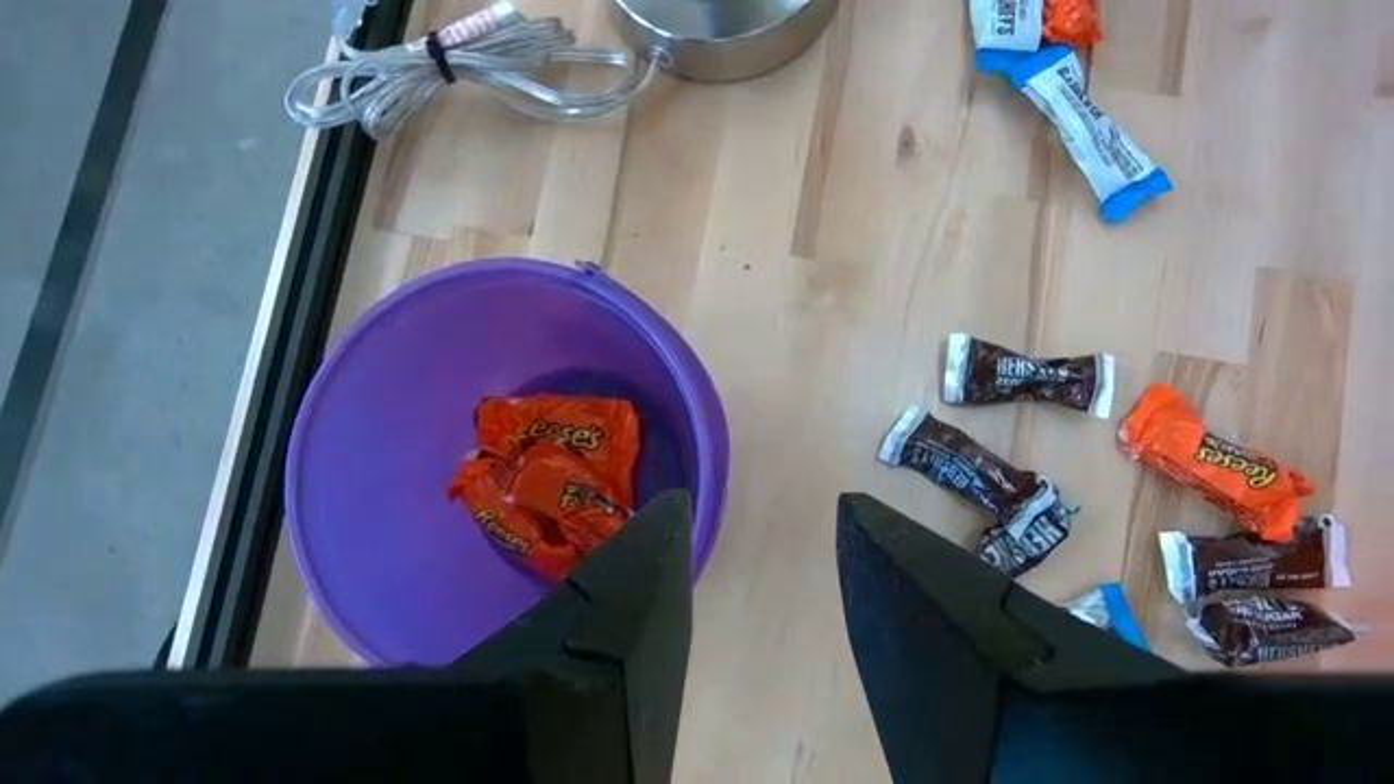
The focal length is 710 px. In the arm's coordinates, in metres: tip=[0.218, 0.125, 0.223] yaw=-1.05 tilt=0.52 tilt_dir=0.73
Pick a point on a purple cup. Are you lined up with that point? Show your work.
Purple cup: at (393, 436)
Going straight down, the gripper lands at: (783, 516)
Error right in the picture ≈ -0.155 m
Error up in the picture ≈ 0.031 m
Picture right, in the arm's axes = (cos(yaw), sin(yaw)) = (cos(-1.05), sin(-1.05)) = (0.498, -0.867)
Picture up, in the arm's axes = (-sin(yaw), cos(yaw)) = (0.867, 0.498)
Move = error right × picture right + error up × picture up = -0.155 × (0.498, -0.867) + 0.031 × (0.867, 0.498) = (-0.050, 0.150) m
New position = tip + move = (0.218, 0.125) + (-0.050, 0.150) = (0.168, 0.275) m
Distance to move = √((-0.050)² + 0.150²) = 0.158 m
Lined up (within 0.02 m)? 0.158 ≥ 0.02, so no
